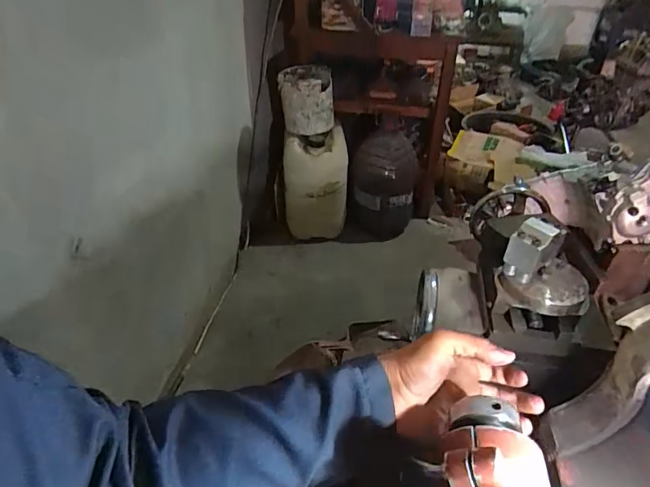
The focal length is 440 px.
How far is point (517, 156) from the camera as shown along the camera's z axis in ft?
6.72

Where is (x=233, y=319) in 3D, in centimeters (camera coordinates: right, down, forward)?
(-33.4, 27.6, 160.5)

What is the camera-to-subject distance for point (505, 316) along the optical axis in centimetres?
60.2

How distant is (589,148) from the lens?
2.35m

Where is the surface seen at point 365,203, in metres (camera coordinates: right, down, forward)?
(0.170, -0.172, 1.877)

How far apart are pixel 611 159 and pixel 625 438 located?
1530 mm

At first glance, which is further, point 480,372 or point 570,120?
point 570,120

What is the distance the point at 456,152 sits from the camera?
2.04 meters

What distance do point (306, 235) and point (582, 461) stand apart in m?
1.46

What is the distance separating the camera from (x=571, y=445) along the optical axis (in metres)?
0.49

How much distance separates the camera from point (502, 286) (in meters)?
0.59

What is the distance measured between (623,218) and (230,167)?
1329 millimetres

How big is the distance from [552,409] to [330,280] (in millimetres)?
1191

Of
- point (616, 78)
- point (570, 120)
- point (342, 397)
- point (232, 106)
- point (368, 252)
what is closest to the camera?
point (342, 397)

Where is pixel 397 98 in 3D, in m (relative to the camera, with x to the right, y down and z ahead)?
(0.279, -0.559, 1.703)

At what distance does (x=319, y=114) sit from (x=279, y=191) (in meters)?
0.38

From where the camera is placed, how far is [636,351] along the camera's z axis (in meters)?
0.42

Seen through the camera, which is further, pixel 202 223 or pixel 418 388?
pixel 202 223

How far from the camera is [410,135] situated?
70.69 inches

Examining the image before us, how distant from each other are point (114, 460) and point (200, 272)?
1415 mm

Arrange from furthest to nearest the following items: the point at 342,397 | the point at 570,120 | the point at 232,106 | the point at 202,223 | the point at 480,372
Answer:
the point at 570,120 > the point at 202,223 > the point at 232,106 > the point at 480,372 > the point at 342,397

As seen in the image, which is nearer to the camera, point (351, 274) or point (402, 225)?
point (351, 274)

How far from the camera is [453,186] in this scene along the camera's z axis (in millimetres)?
2026
